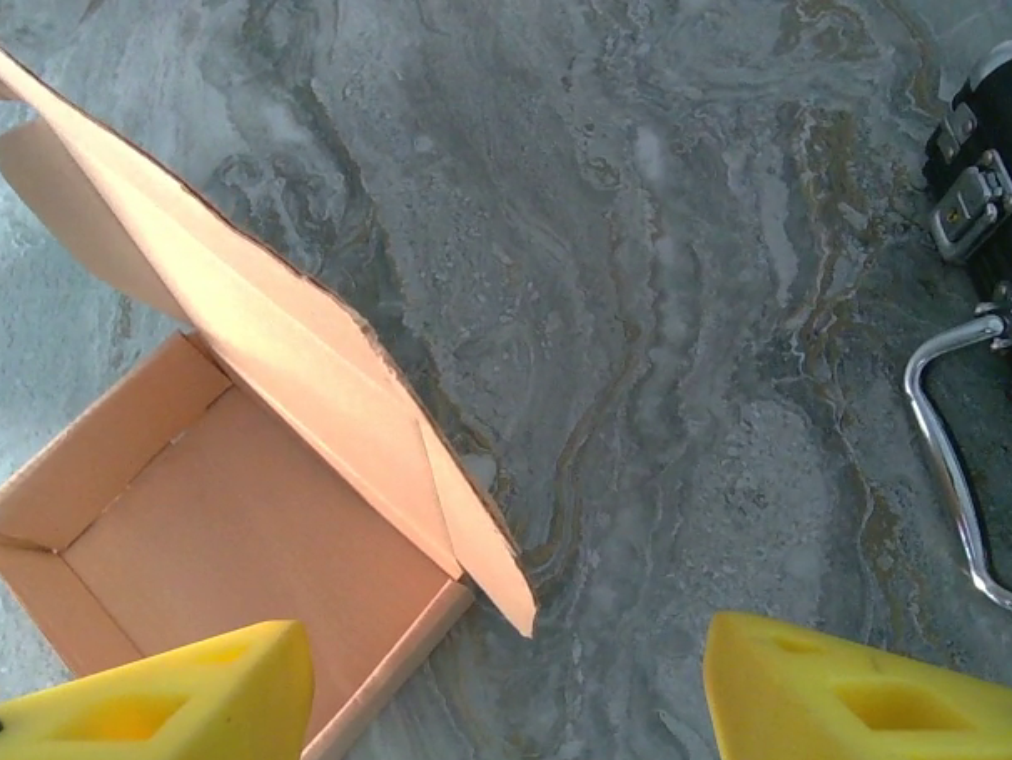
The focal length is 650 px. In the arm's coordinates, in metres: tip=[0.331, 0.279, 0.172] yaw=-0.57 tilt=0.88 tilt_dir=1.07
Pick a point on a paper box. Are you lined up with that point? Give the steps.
Paper box: at (263, 475)
Where the gripper would land if lowered vertically: (547, 683)
Gap right in the picture ≈ -0.115 m
Gap up in the picture ≈ 0.082 m
Picture right, in the arm's axes = (cos(yaw), sin(yaw)) = (cos(-0.57), sin(-0.57)) = (0.842, -0.540)
Picture up, in the arm's axes = (-sin(yaw), cos(yaw)) = (0.540, 0.842)
Move = gap right × picture right + gap up × picture up = -0.115 × (0.842, -0.540) + 0.082 × (0.540, 0.842) = (-0.053, 0.131) m
New position = tip + move = (0.331, 0.279) + (-0.053, 0.131) = (0.278, 0.410) m
Length of the move = √((-0.053)² + 0.131²) = 0.141 m
Lined up (within 0.02 m)? 0.141 ≥ 0.02, so no
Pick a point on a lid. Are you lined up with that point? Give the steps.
Lid: at (70, 174)
Where the gripper would land if lowered vertically: (547, 683)
Gap right in the picture ≈ -0.129 m
Gap up in the picture ≈ 0.134 m
Picture right, in the arm's axes = (cos(yaw), sin(yaw)) = (cos(-0.57), sin(-0.57)) = (0.842, -0.540)
Picture up, in the arm's axes = (-sin(yaw), cos(yaw)) = (0.540, 0.842)
Move = gap right × picture right + gap up × picture up = -0.129 × (0.842, -0.540) + 0.134 × (0.540, 0.842) = (-0.036, 0.182) m
New position = tip + move = (0.331, 0.279) + (-0.036, 0.182) = (0.295, 0.461) m
Length of the move = √((-0.036)² + 0.182²) = 0.186 m
Lined up (within 0.02 m)? 0.186 ≥ 0.02, so no
